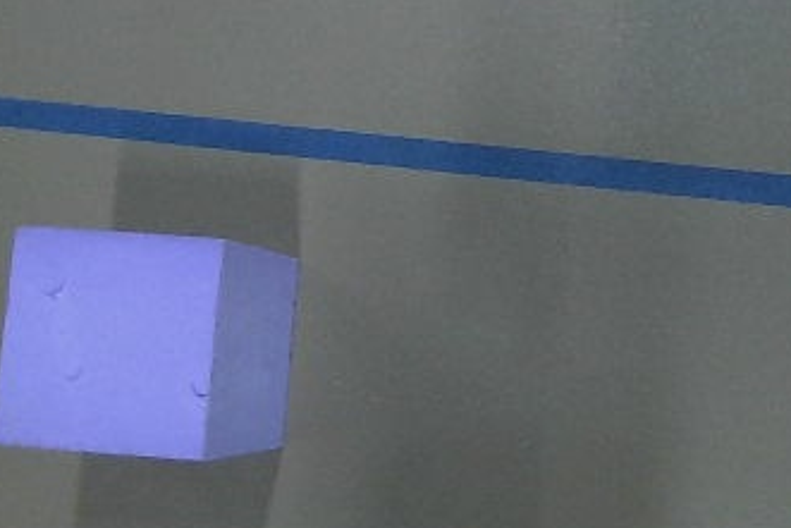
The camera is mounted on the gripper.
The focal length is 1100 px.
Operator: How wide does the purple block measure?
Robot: 8.3 centimetres.
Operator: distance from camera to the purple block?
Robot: 30.1 centimetres.
